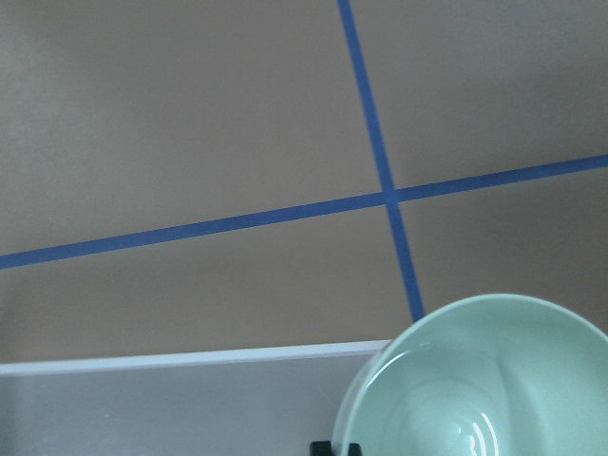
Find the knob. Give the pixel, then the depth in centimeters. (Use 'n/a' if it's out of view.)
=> n/a
Quick one: depth of pixel (86,239), in centimeters?
=> around 32.4 centimeters
In this picture, how far from the camera is the pale green round bowl near (475,379), in centimeters? (Use 'n/a' if it's out of view.)
=> around 21.4 centimeters
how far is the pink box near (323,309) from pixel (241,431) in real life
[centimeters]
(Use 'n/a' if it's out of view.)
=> n/a
